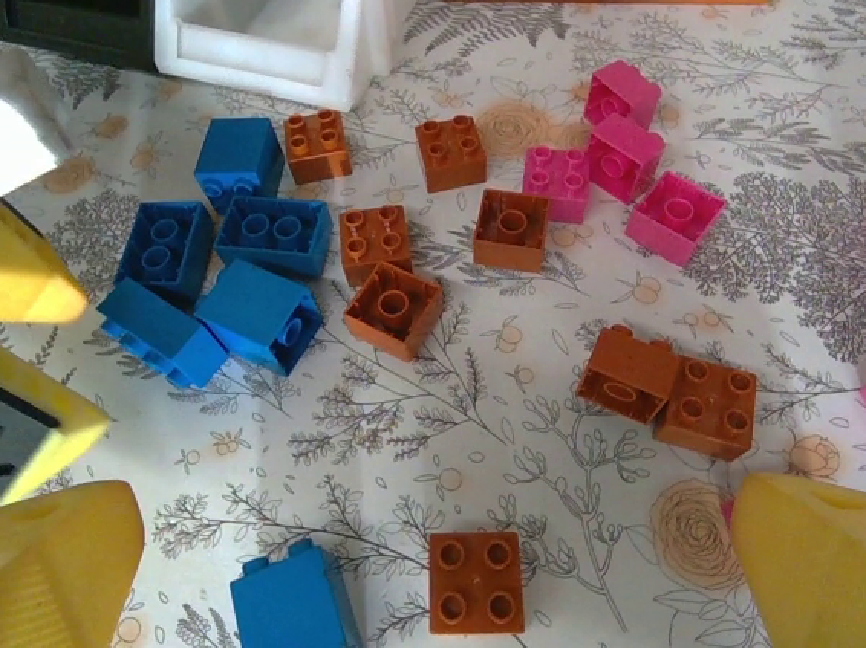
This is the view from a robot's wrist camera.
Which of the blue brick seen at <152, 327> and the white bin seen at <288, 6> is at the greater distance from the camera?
the white bin
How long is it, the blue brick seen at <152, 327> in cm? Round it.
about 6 cm
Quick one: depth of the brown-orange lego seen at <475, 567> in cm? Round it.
about 20 cm
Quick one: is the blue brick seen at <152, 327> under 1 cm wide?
no
